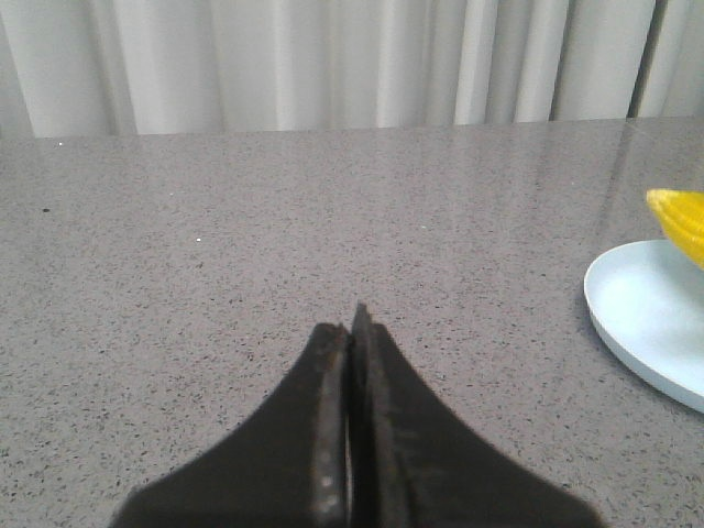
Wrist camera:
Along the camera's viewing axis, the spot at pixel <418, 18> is 26.3 inches out.
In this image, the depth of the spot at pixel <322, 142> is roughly 26.6 inches.
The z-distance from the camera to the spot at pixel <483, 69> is 27.8 inches.
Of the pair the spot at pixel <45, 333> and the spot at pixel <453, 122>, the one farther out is the spot at pixel <453, 122>.
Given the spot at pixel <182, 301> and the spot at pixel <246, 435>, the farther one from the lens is the spot at pixel <182, 301>.
